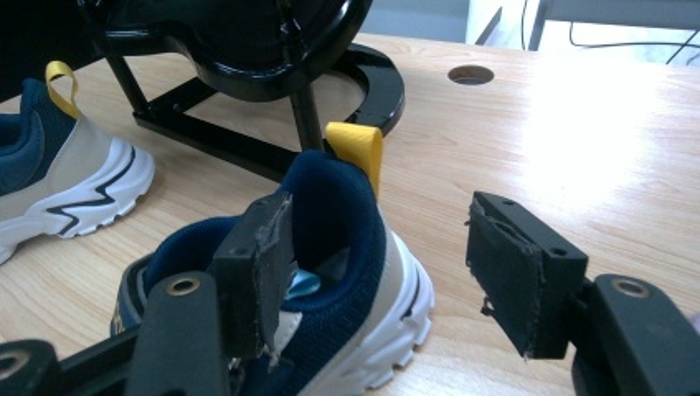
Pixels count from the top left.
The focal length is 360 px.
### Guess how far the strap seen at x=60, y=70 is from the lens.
Approx. 24.0cm

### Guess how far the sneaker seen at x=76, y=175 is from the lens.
Approx. 25.9cm

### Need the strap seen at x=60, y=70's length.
Approx. 3.3cm

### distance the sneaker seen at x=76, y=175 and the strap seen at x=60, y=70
Approx. 7.3cm

